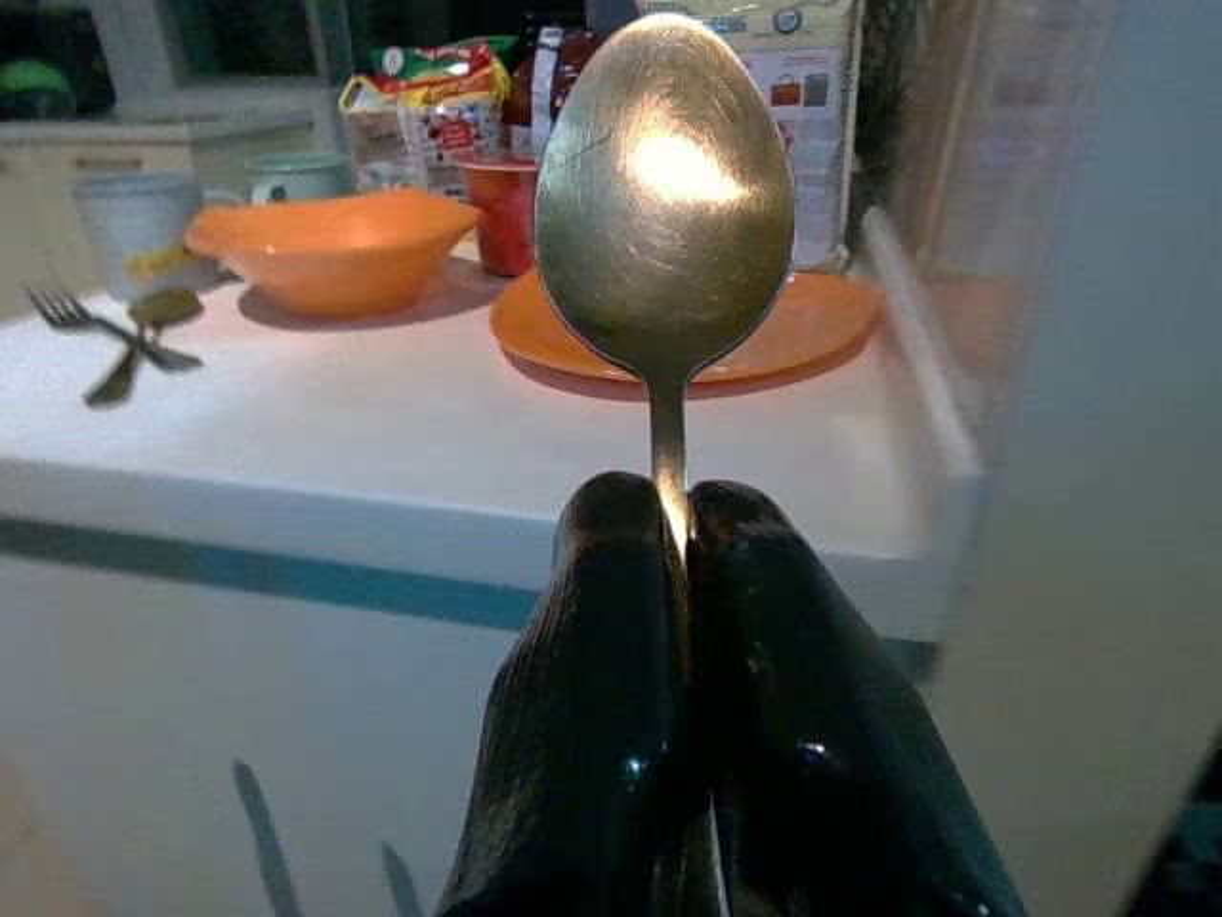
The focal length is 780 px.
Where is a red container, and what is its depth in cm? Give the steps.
Position in the image: (499, 186)
Opposite edges: (500, 161), (500, 274)
Size in pixels = 274 - 161 = 113 px
Actual size ≈ 7.8 cm
Depth = focal length × actual size / size in pixels = 780 × 7.8 / 113 = 53.8 cm
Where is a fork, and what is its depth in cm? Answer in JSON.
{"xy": [62, 310], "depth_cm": 50.7}
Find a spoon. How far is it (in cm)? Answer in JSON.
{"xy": [663, 205], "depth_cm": 11.4}
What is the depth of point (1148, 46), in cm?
17.5
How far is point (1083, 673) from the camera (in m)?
0.26
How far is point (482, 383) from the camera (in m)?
0.40
